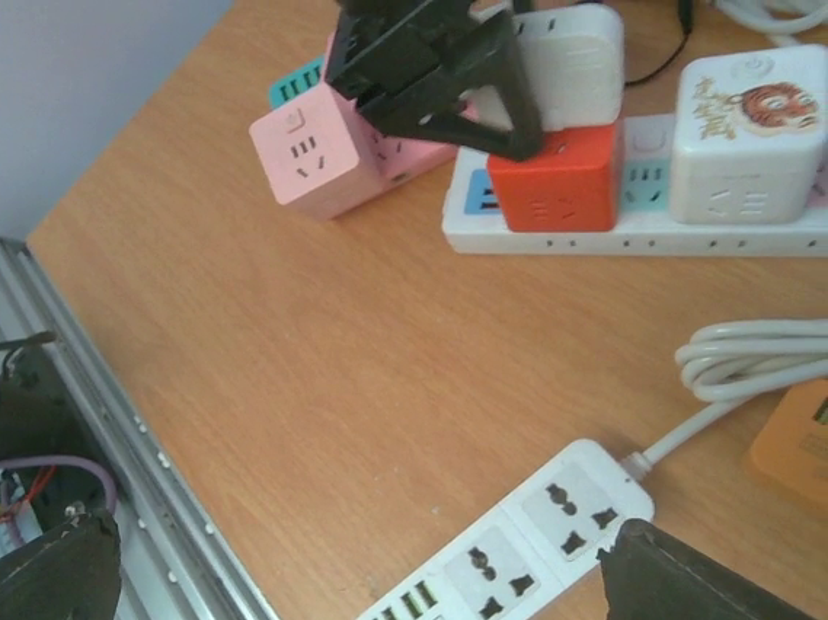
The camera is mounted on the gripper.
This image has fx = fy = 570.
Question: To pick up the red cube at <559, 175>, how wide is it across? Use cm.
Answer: 5.9 cm

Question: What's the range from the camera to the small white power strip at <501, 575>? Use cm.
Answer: 26.9 cm

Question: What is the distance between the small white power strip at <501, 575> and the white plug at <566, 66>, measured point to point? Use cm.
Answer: 22.9 cm

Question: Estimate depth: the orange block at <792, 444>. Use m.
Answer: 0.239 m

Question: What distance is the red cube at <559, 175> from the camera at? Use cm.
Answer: 27.2 cm

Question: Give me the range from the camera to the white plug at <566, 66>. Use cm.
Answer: 23.9 cm

